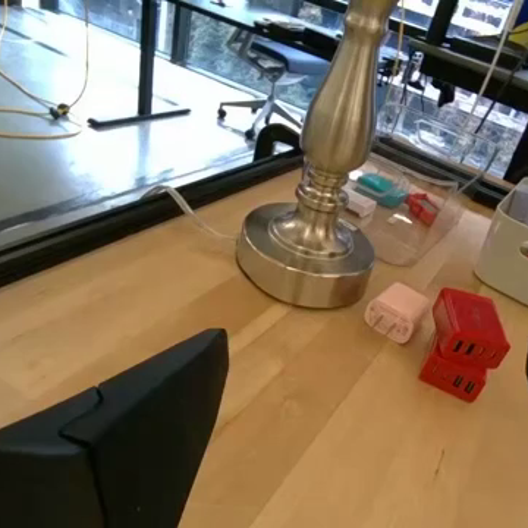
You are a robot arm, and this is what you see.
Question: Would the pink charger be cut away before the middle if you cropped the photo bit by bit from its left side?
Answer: no

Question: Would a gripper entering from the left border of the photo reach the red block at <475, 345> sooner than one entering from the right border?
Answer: no

